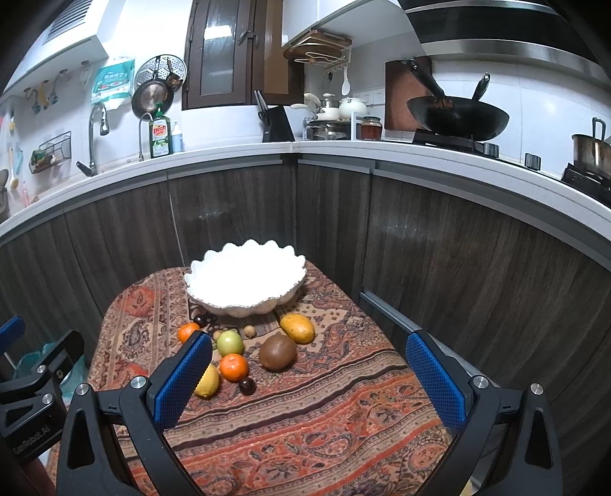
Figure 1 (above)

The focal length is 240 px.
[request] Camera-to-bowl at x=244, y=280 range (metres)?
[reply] 0.582 metres
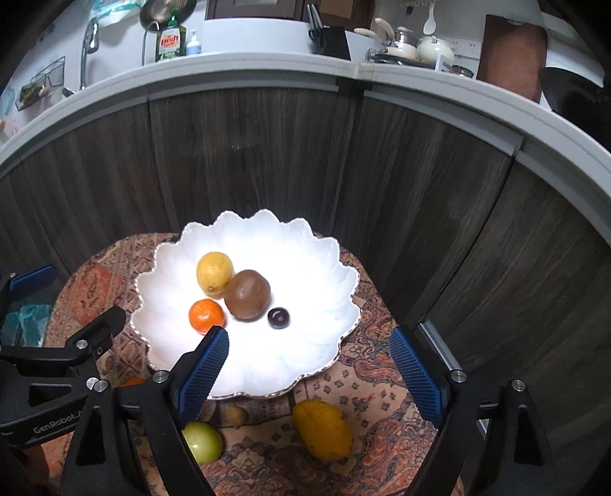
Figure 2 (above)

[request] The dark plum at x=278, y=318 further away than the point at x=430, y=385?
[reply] yes
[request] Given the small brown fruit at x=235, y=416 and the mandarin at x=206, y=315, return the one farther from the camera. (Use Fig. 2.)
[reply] the mandarin
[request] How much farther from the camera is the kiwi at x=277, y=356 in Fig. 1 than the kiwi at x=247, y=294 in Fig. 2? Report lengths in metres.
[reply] 0.064 metres
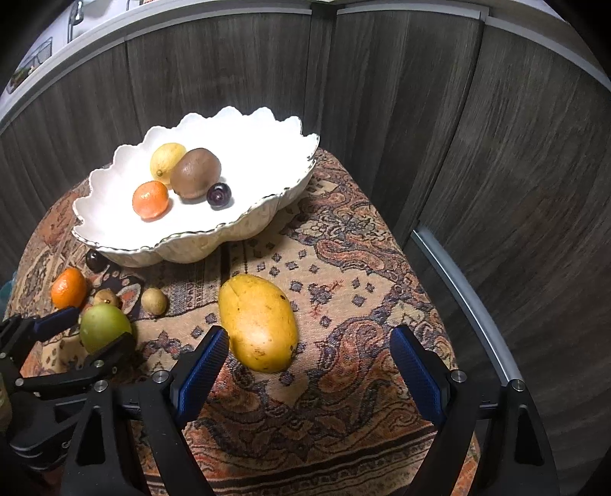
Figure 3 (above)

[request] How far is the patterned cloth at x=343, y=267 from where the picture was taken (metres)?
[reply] 0.205 metres
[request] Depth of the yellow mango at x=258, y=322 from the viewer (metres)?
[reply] 0.135 metres
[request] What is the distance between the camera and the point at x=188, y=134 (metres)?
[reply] 0.286 metres
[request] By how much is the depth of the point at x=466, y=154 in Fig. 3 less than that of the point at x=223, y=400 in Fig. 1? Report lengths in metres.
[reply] 0.087 metres
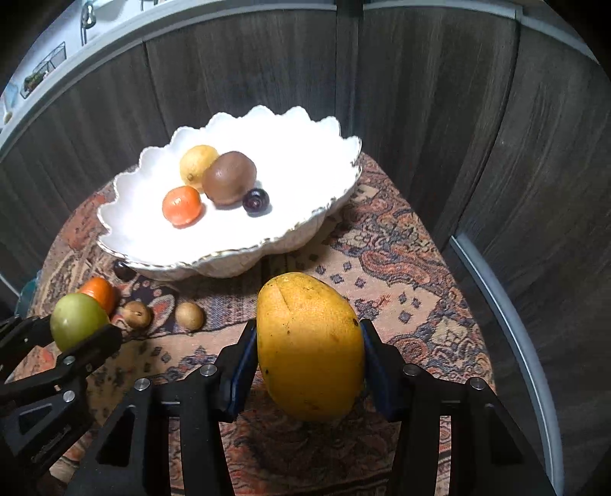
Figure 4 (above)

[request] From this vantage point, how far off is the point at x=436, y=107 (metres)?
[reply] 0.242 metres
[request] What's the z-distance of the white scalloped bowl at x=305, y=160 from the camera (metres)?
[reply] 0.267 metres
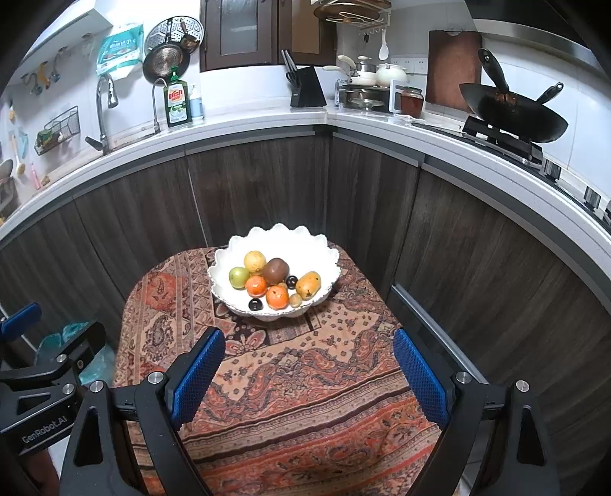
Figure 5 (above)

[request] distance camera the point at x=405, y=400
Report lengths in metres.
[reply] 0.318 metres
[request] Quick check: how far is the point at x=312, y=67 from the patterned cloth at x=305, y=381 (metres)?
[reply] 1.260 metres
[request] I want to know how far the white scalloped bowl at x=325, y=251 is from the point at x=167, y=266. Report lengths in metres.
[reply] 0.439 metres
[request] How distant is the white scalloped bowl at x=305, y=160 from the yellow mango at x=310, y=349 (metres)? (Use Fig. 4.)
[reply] 0.239 metres
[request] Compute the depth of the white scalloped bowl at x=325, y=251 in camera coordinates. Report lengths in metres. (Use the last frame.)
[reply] 0.546 metres
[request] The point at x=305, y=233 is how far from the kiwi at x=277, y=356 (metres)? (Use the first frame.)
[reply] 0.573 metres
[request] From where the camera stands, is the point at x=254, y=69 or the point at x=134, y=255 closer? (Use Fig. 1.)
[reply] the point at x=134, y=255
